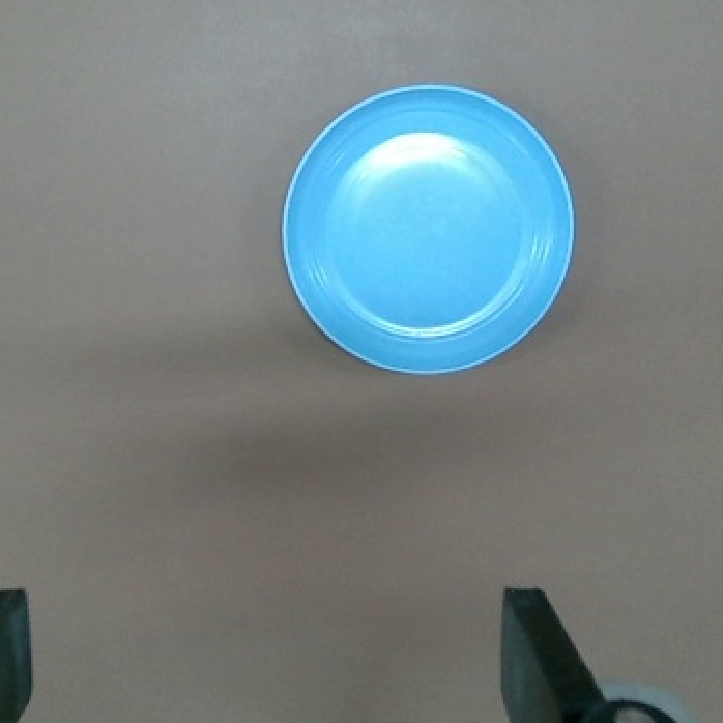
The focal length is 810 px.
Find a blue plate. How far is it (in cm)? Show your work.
Position in the image: (429, 216)
Endpoints: (284, 228), (572, 228)
Size in pixels = 572 - 284 = 288 px
Physical size ≈ 19.6 cm
Depth = focal length × physical size / size in pixels = 810 × 19.6 / 288 = 55.1 cm
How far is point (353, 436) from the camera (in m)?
0.594
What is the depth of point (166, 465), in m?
0.600
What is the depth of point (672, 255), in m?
0.571
